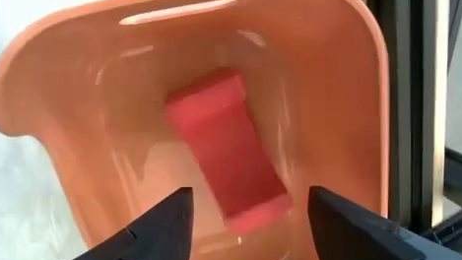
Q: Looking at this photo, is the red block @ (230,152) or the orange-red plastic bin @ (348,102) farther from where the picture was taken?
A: The red block
